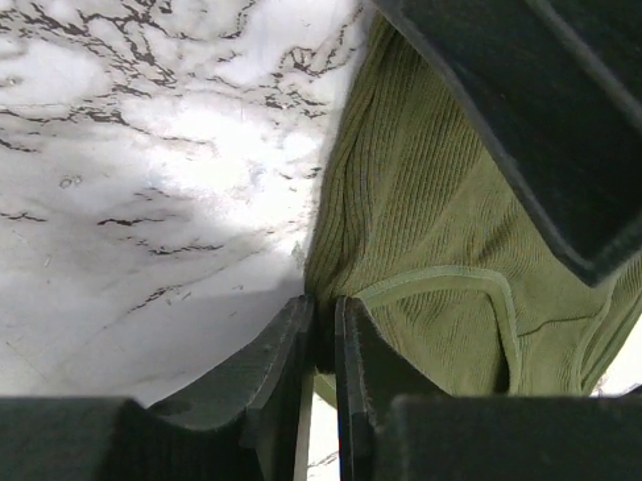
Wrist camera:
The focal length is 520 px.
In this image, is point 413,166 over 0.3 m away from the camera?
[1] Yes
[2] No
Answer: 2
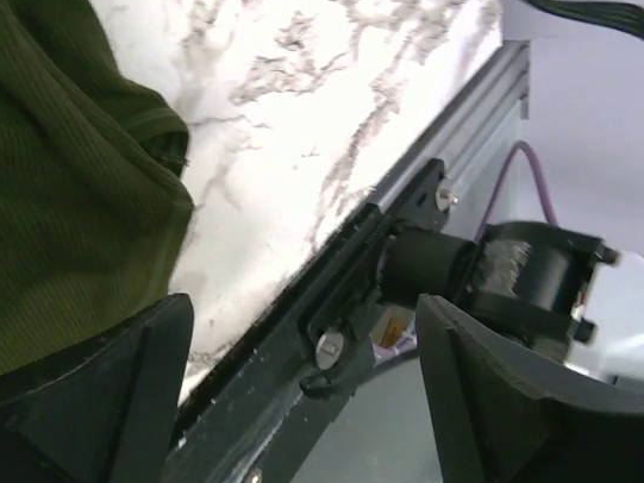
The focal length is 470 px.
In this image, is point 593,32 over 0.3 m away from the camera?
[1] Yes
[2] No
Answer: 1
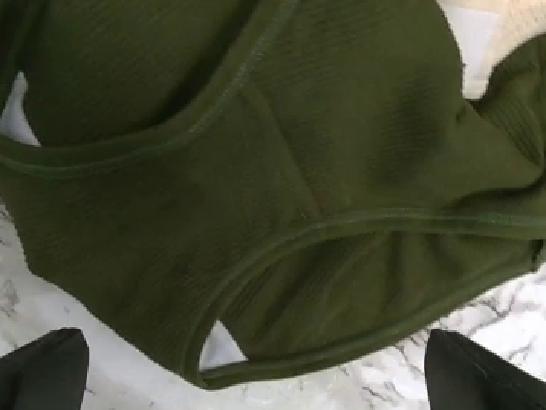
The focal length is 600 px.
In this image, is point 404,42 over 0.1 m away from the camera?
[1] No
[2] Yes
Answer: 2
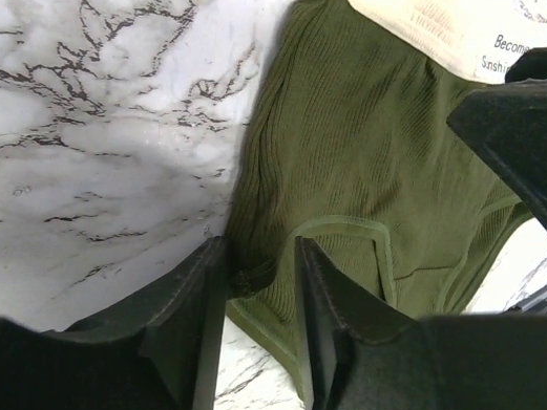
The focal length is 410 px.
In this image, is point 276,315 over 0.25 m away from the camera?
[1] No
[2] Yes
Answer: 1
